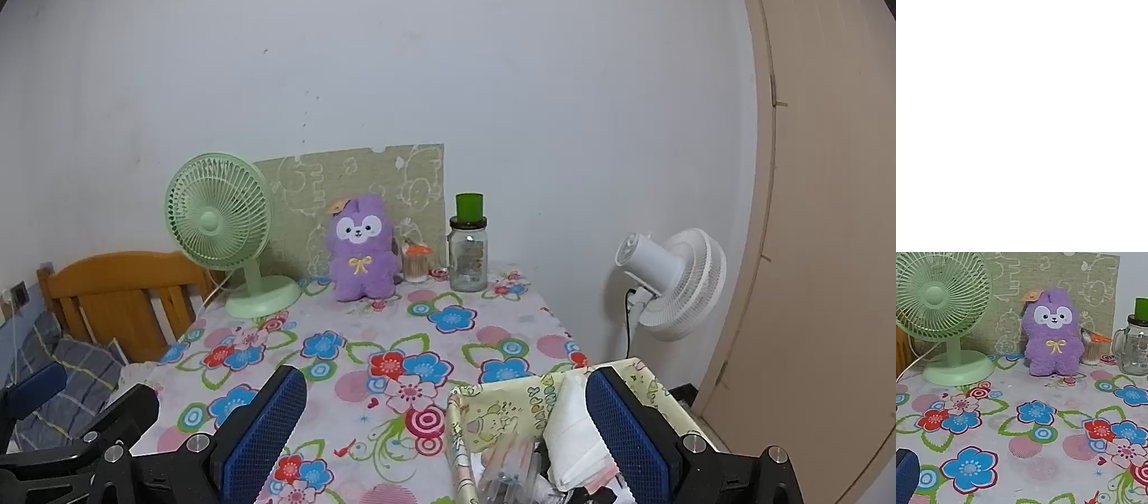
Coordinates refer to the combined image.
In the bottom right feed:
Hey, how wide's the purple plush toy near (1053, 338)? 12.6 cm.
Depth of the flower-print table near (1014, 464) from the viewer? 39.5 cm.
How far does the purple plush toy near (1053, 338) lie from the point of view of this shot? 63.9 cm.
